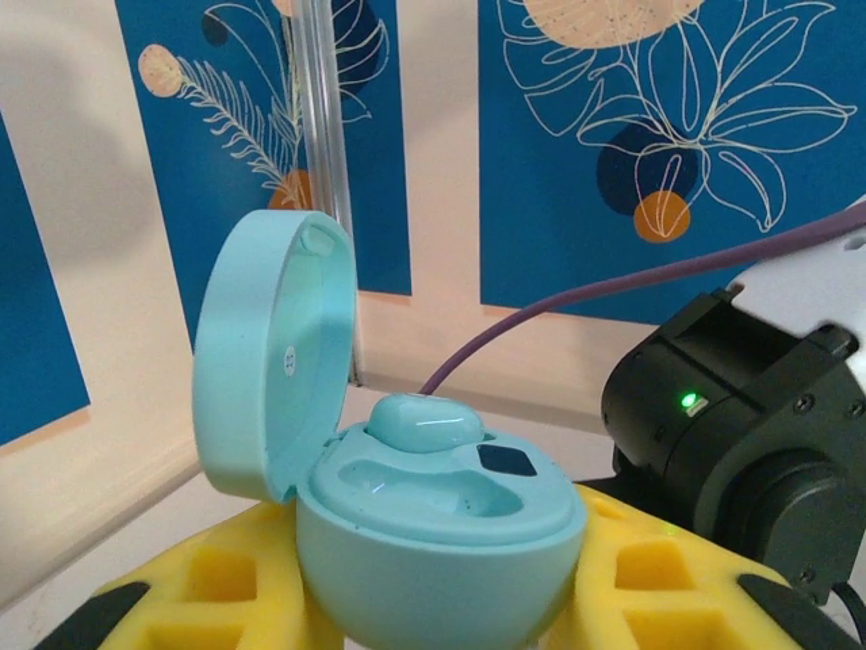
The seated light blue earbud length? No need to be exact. 2 cm
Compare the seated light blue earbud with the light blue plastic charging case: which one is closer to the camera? the light blue plastic charging case
